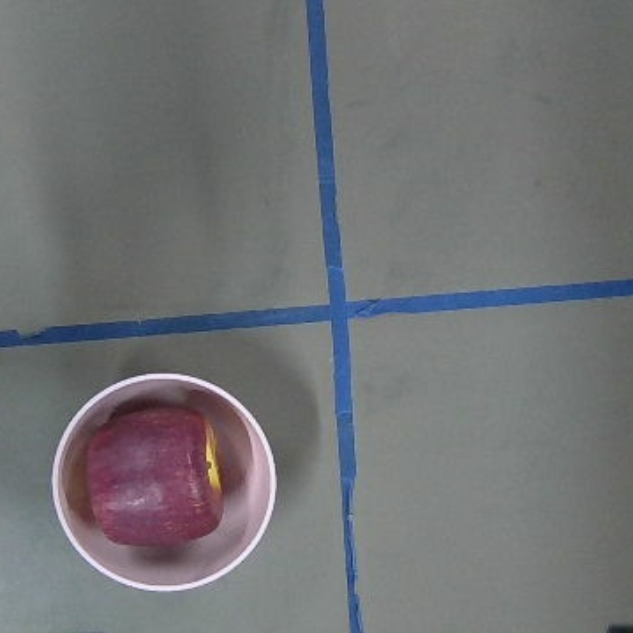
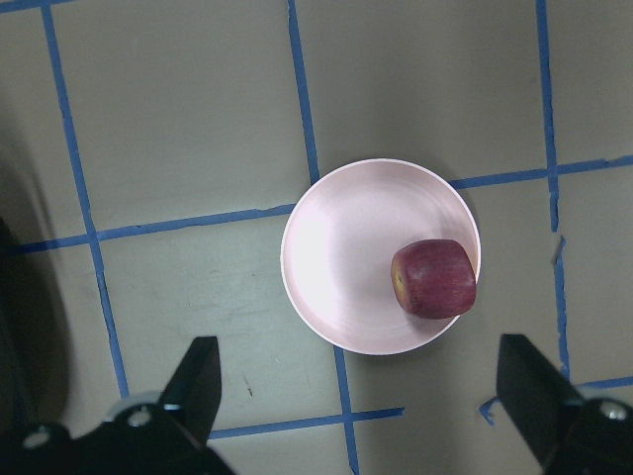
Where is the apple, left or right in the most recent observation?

Right

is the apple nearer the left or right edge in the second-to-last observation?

Left

